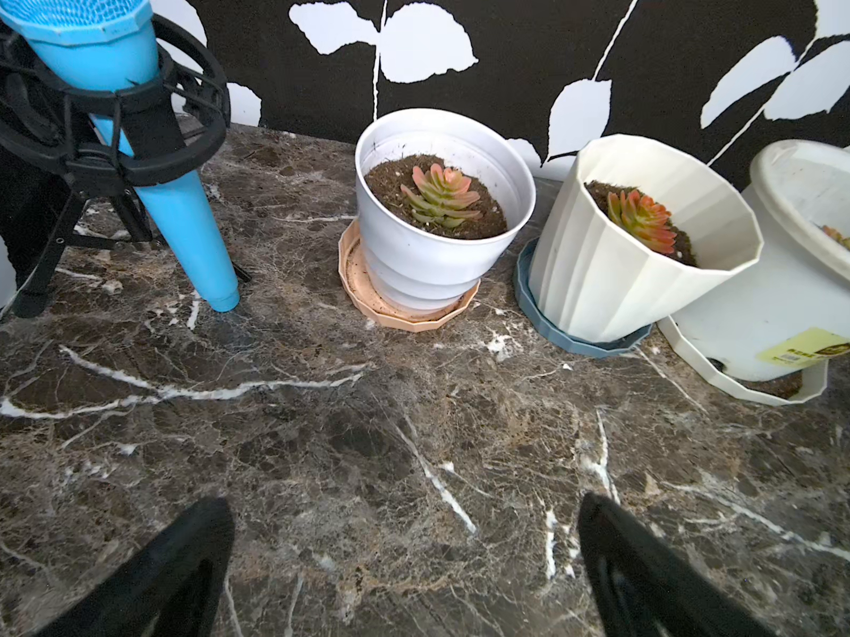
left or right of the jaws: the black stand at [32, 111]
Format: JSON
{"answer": "left"}
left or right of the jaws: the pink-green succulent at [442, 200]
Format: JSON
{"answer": "right"}
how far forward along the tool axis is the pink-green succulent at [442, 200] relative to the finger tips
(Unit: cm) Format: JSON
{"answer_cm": 20.6}
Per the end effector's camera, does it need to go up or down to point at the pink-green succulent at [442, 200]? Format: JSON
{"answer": "up"}
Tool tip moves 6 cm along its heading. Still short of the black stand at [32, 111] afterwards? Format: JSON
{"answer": true}
